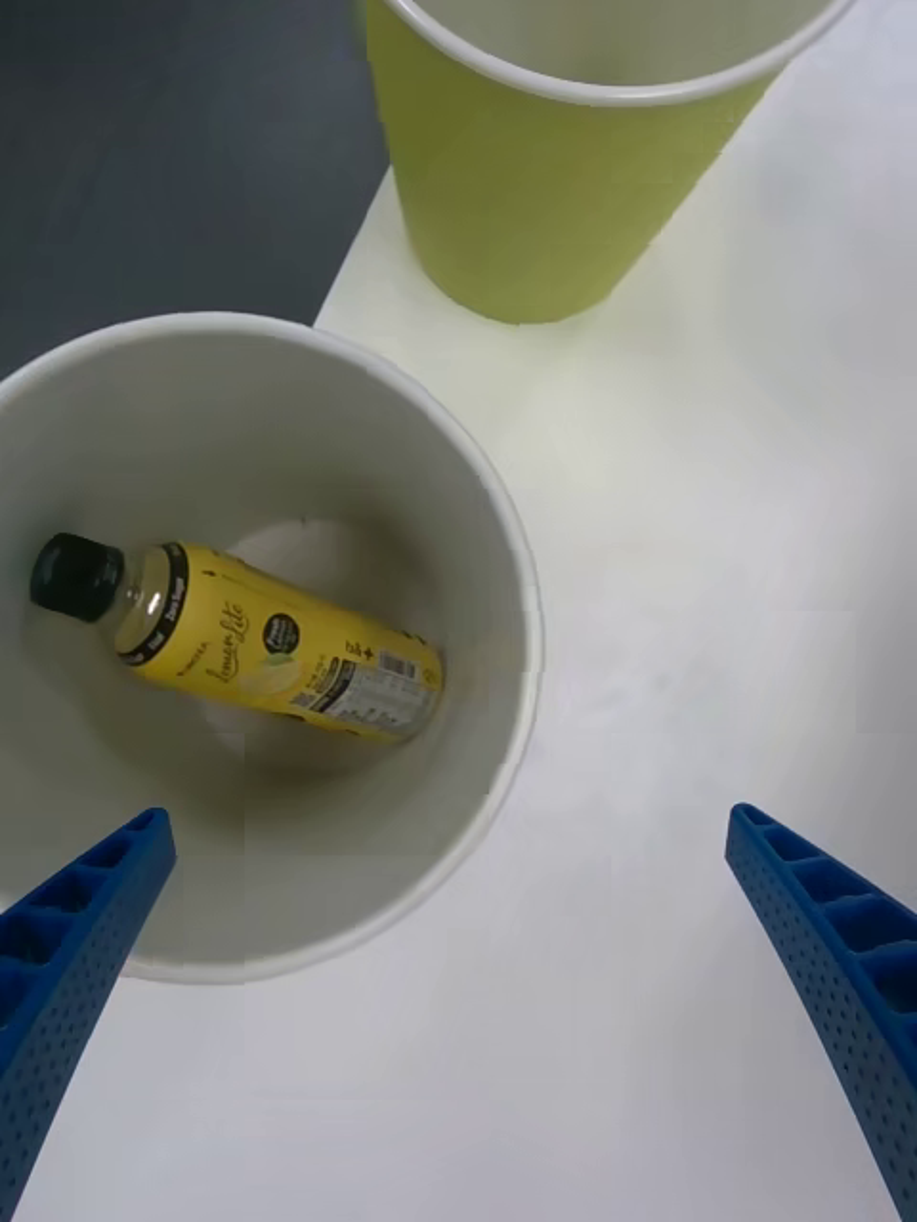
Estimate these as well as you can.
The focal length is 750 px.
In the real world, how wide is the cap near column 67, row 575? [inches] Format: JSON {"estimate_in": 1.2}
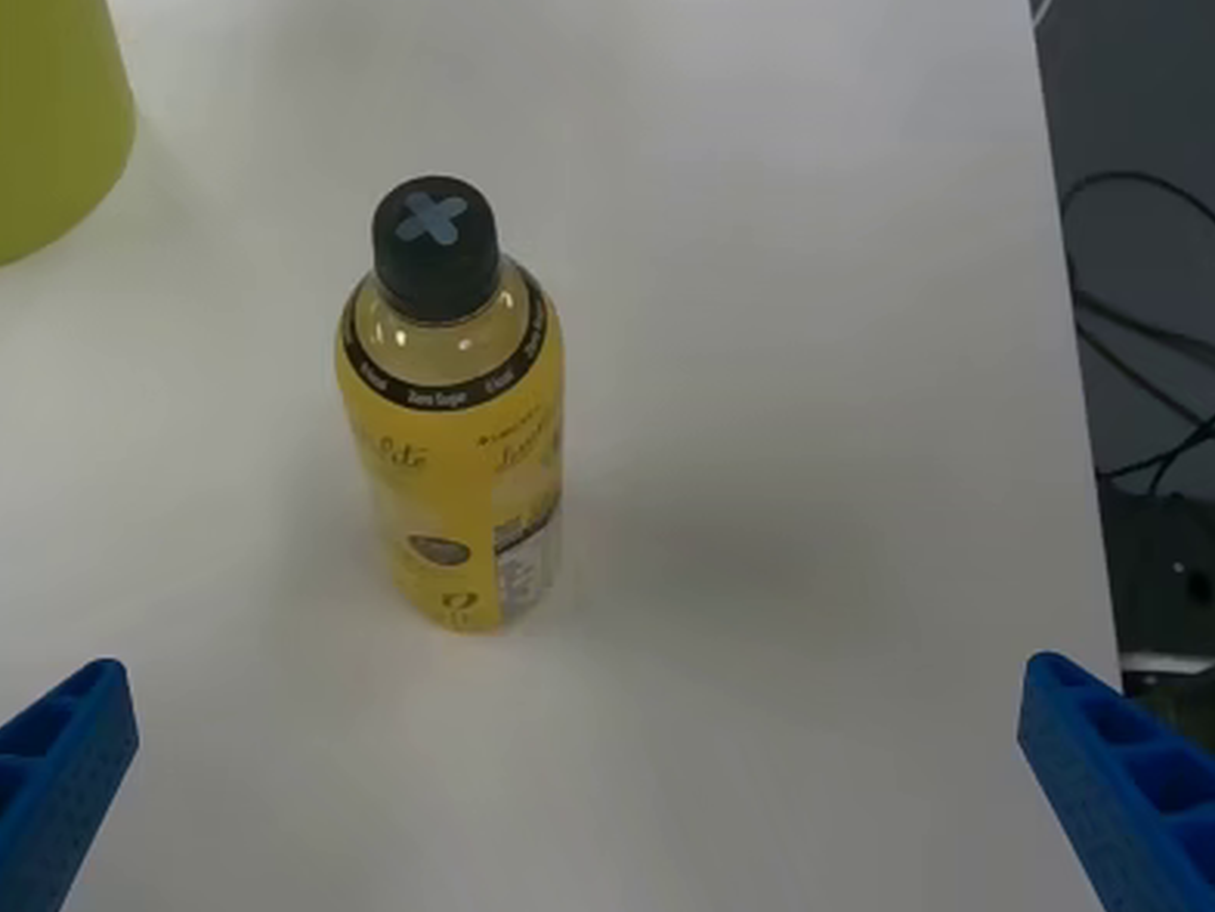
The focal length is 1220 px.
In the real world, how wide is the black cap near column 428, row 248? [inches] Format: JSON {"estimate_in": 1.2}
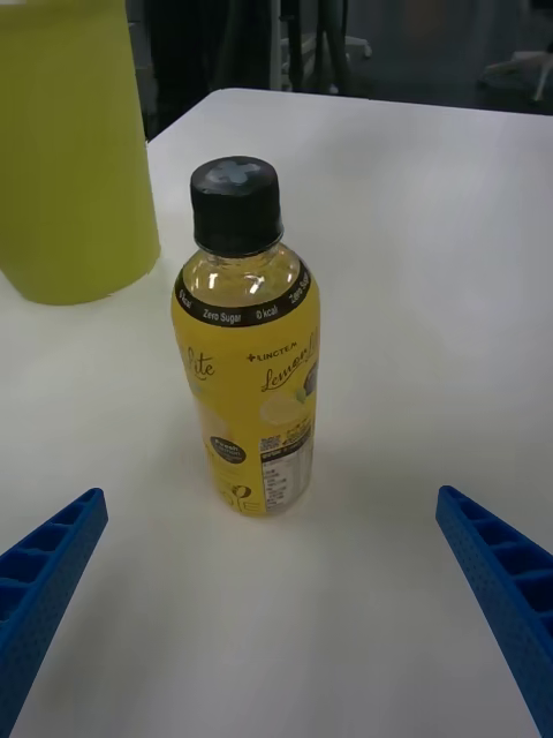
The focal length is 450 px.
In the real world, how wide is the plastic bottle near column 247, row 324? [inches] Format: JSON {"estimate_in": 2.3}
